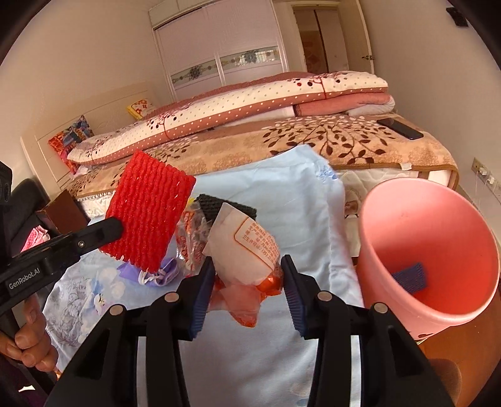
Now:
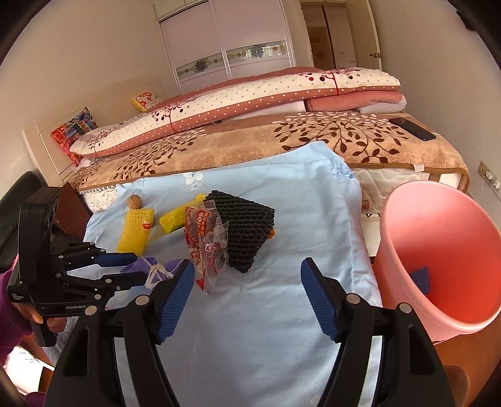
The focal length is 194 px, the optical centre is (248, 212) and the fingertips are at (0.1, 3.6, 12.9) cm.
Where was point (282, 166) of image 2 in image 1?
[269, 170]
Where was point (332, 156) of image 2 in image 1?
[316, 159]
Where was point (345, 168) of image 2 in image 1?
[328, 170]
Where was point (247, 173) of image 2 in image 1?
[236, 178]
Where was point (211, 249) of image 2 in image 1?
[198, 247]
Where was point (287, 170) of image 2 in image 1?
[274, 174]
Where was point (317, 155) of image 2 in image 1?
[302, 158]
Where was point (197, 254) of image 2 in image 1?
[186, 252]
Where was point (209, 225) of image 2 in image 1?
[195, 224]
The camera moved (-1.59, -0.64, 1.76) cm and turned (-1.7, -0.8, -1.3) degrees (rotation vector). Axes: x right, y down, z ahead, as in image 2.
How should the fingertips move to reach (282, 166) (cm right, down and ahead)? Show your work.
Same point in image 1: (269, 170)
Lens distortion: small
Corrected for the turn = (269, 170) rotated by (1.7, 0.8, 1.3) degrees = (273, 164)
Parallax in x = 273 - 282 = -9 px, too small to triangulate
Estimated depth ≈ 33.3 cm
Right of the camera ≈ 5.9 cm
Down from the camera ≈ -8.2 cm
From the fingertips = (right, down, depth) - fingertips = (5.9, -8.2, 33.3) - (0.1, 3.6, 12.9) = (5.8, -11.8, 20.4) cm
Would the fingertips close on that exact spot? no
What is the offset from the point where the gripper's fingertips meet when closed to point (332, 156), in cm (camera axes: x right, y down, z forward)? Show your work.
Same point in image 1: (316, 159)
Lens distortion: too large to triangulate
Estimated depth ≈ 29.8 cm
Right of the camera ≈ 14.3 cm
Down from the camera ≈ -9.6 cm
From the fingertips = (right, down, depth) - fingertips = (14.3, -9.6, 29.8) - (0.1, 3.6, 12.9) = (14.2, -13.2, 16.9) cm
Would the fingertips close on that exact spot? no
